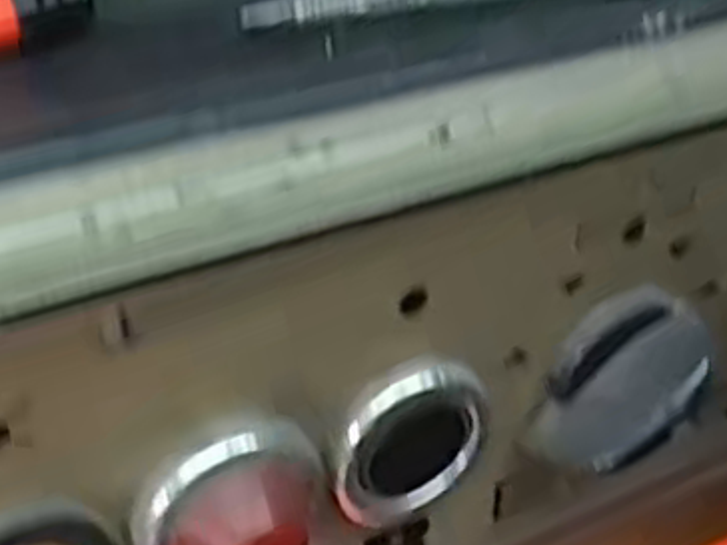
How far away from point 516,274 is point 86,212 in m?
0.086

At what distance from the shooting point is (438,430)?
0.833 feet

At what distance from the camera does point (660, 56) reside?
0.819 feet

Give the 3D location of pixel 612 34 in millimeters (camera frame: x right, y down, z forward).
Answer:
(48, -46, 249)

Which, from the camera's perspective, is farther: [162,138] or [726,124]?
[726,124]

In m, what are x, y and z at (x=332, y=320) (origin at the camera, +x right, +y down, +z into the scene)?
(-0.005, 0.008, 0.231)

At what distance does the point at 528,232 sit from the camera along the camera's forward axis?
9.54 inches

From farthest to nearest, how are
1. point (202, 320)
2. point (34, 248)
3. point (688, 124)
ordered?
1. point (688, 124)
2. point (202, 320)
3. point (34, 248)

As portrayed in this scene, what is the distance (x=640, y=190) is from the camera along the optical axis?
0.252m

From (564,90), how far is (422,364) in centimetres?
5.7

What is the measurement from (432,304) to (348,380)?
21 mm

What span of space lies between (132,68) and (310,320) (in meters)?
0.052

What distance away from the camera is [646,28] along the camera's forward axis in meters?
0.253

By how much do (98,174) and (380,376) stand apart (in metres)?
0.068

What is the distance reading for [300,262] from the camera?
22.0 centimetres

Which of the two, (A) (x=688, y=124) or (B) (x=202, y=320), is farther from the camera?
(A) (x=688, y=124)

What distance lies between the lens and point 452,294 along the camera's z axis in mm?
241

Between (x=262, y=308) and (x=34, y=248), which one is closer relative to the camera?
(x=34, y=248)

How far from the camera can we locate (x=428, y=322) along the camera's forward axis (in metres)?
0.241

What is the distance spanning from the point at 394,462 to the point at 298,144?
7.0 cm

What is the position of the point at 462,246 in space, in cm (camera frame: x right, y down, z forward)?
(1.8, -0.5, 23.6)

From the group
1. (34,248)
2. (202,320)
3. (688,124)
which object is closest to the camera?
(34,248)

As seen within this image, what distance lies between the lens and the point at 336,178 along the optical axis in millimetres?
216
